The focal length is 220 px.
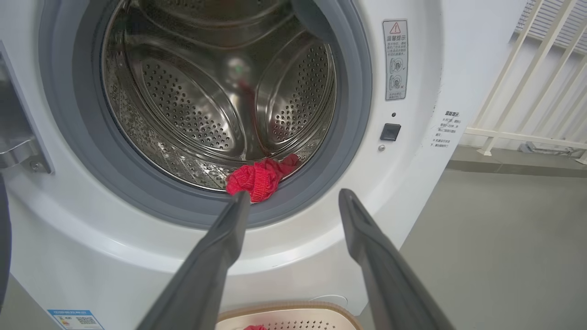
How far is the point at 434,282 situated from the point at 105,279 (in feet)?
2.645

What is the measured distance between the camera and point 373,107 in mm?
265

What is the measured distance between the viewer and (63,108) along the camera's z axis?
0.677 ft

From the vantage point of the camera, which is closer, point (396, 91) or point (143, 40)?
point (396, 91)

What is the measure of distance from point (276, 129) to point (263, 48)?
19.9 cm

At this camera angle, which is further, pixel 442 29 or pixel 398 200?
pixel 398 200

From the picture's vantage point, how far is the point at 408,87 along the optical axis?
25.6 cm

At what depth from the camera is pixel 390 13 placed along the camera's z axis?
212mm

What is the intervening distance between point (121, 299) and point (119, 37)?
0.521 meters

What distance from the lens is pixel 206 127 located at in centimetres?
61.3

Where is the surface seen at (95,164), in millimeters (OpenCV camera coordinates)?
(-224, -16, 242)

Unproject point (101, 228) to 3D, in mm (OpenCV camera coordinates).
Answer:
(-258, 68, 289)

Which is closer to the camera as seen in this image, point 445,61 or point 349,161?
point 445,61

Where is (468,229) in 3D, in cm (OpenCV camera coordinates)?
(73.0, 21.4, 91.1)

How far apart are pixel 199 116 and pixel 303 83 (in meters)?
0.291

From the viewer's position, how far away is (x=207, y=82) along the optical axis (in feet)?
1.812

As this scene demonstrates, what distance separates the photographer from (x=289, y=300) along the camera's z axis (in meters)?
0.426

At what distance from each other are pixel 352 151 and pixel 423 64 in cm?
12.3

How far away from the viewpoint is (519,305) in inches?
24.60

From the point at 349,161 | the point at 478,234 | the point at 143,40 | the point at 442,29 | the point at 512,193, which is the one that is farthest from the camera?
the point at 512,193

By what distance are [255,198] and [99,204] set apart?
0.649 ft

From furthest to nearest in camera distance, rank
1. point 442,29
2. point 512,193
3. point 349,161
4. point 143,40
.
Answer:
1. point 512,193
2. point 143,40
3. point 349,161
4. point 442,29

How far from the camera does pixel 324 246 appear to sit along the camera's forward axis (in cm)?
36.0
